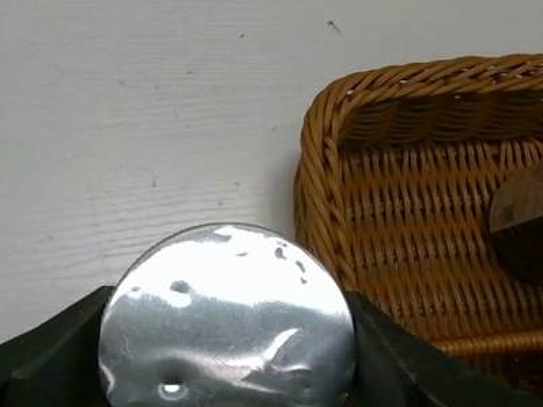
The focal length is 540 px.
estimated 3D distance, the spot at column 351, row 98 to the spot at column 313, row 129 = 2.5 centimeters
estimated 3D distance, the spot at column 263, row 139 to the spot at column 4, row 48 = 14.6 centimeters
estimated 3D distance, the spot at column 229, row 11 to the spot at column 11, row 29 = 11.9 centimeters
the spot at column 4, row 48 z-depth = 28.4 centimeters
